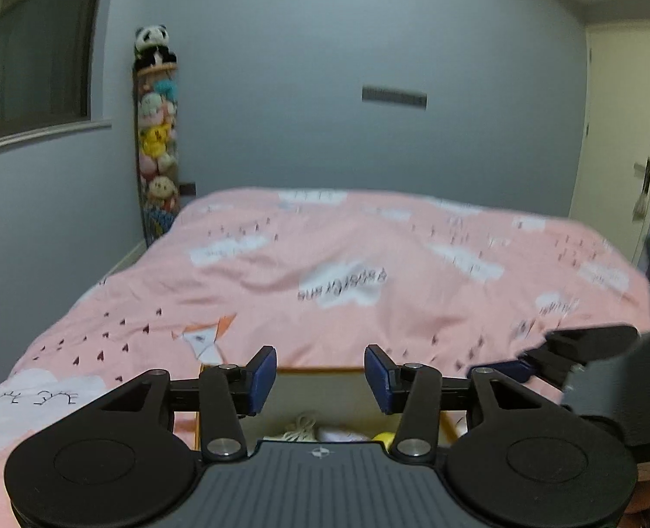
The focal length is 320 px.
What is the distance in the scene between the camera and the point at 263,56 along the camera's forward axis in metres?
1.707

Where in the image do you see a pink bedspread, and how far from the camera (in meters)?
[340, 268], 0.639 meters

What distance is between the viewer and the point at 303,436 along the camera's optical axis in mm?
304

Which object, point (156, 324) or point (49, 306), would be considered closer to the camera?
point (156, 324)

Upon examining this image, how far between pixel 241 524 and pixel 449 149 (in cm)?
230.0

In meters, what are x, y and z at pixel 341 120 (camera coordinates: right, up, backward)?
(0.107, 0.913, -1.910)

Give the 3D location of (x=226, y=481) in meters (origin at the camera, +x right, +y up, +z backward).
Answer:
(-0.018, -0.040, -0.048)

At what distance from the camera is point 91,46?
1115 millimetres

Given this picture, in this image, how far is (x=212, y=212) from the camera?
100.3cm

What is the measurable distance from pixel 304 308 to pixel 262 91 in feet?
5.667

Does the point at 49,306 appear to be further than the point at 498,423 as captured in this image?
Yes

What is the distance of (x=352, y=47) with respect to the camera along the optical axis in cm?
171.2

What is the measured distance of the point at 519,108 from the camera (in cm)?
186.0

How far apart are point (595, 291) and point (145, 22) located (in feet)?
8.860

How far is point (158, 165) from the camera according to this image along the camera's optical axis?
1787 millimetres

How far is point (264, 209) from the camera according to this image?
100.7cm

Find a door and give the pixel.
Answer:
(622,138)

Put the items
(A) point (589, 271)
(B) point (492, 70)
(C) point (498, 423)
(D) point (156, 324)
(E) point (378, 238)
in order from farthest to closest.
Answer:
(B) point (492, 70) → (A) point (589, 271) → (E) point (378, 238) → (D) point (156, 324) → (C) point (498, 423)

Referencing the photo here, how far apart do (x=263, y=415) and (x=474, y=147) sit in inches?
88.49
